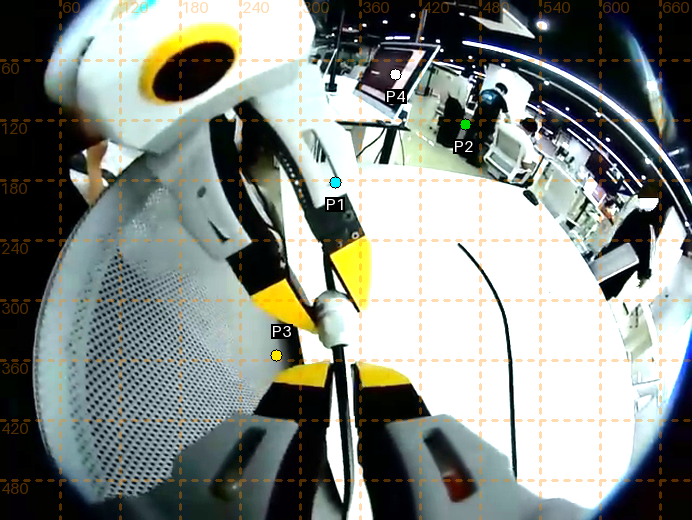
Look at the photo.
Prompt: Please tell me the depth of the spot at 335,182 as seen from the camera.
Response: 9.5 centimeters

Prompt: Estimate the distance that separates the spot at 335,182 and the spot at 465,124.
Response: 382.8 centimeters

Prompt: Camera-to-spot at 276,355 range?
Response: 24.9 centimeters

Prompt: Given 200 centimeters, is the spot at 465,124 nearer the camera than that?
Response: No

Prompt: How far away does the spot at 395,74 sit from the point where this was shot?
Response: 45.5 centimeters

